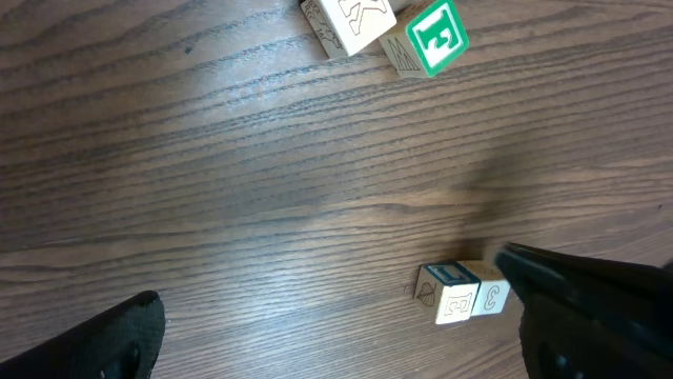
Out of the pale block at (494, 288) and the pale wooden letter cube at (447, 285), the TCP is closer to the pale wooden letter cube.
